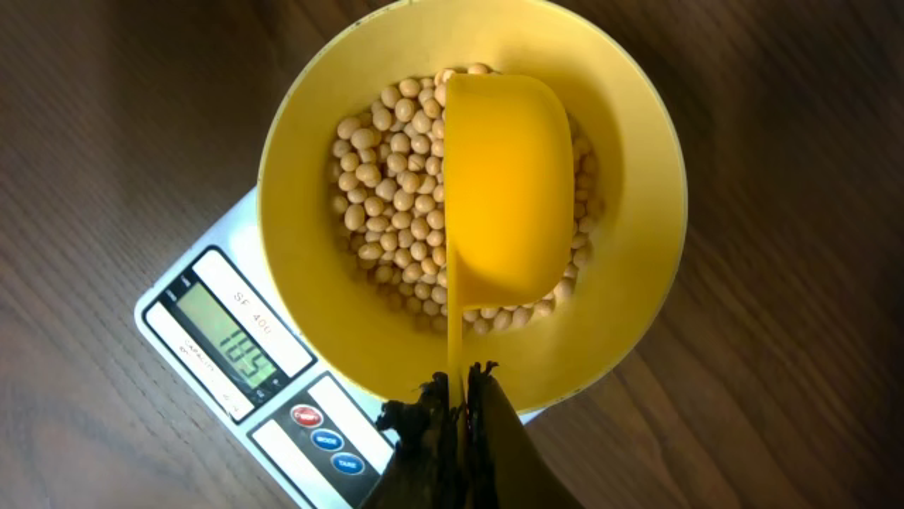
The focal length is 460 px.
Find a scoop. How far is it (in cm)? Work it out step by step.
Pixel: (510, 176)
Opposite edges: (447, 239), (569, 239)
Apparent span = 569 - 447 = 122 px
True span ≈ 2.9 cm
Distance = focal length · true span / apparent span = 460 · 2.9 / 122 = 10.9 cm
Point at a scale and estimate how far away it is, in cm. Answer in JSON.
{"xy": [297, 412], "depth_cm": 20.7}
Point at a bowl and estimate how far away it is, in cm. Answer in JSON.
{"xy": [528, 37], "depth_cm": 13.2}
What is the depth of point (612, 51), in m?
0.121
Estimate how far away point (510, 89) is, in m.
0.107
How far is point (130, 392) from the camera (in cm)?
22.8
